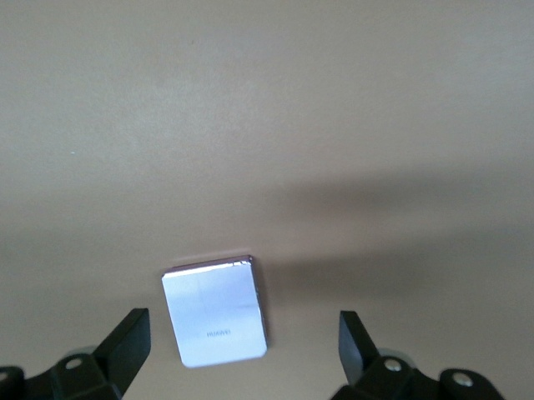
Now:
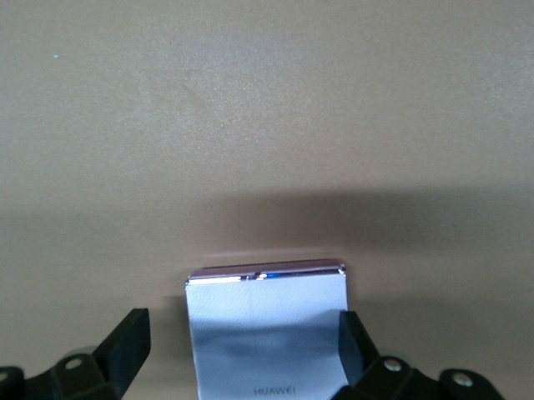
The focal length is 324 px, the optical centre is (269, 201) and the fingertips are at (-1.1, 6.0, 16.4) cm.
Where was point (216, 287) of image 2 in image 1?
[190, 276]
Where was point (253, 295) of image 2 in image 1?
[222, 281]
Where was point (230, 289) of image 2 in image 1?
[202, 277]
